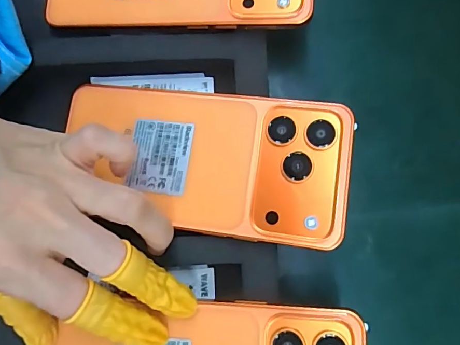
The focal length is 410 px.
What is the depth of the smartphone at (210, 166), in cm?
22.7
